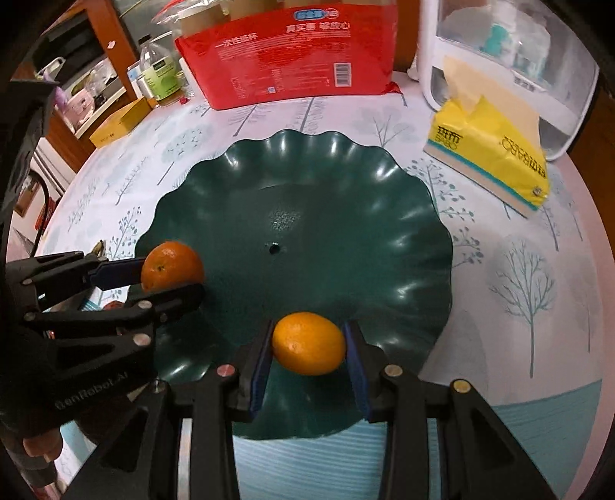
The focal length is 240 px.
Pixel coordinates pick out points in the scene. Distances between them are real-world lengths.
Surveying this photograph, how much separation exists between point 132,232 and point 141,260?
0.11m

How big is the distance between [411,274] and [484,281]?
0.237 ft

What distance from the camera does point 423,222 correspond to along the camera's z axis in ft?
0.47

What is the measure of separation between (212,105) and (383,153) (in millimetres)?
286

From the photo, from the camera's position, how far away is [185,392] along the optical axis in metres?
0.07

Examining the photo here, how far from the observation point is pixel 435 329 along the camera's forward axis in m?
0.11

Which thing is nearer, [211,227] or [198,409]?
[198,409]

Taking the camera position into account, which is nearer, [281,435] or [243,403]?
[243,403]

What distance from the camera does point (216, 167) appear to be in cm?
19.5

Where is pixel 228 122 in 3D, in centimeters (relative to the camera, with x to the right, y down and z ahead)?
(-11.2, -19.8, 27.0)

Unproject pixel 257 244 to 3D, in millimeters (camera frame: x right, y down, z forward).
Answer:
(-38, -15, 171)

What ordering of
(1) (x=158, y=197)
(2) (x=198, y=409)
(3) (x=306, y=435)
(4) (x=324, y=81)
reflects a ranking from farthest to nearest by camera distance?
(4) (x=324, y=81), (1) (x=158, y=197), (3) (x=306, y=435), (2) (x=198, y=409)

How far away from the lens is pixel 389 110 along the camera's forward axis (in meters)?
0.24

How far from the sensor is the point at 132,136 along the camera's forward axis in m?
0.33

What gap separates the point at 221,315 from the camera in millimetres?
152

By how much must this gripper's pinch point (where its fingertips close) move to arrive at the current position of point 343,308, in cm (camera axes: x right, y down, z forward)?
(2.0, -0.9, 1.4)

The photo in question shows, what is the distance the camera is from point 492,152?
5.59 inches

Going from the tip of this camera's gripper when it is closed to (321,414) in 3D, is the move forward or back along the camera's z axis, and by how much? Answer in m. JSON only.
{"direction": "back", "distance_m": 0.023}

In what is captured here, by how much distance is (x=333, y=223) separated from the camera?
16.9 centimetres

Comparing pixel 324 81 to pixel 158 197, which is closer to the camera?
pixel 158 197

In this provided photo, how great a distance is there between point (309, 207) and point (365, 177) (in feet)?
0.17

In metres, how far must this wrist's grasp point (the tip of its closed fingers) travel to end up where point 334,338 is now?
0.03

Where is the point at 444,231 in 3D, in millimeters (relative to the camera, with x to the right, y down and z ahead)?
(88, -22, 133)

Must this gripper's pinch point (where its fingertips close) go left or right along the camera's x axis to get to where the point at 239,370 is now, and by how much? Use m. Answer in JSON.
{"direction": "left", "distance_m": 0.026}

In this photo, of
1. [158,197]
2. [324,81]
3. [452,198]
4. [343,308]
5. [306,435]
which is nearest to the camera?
[306,435]

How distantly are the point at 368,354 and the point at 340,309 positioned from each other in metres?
0.06
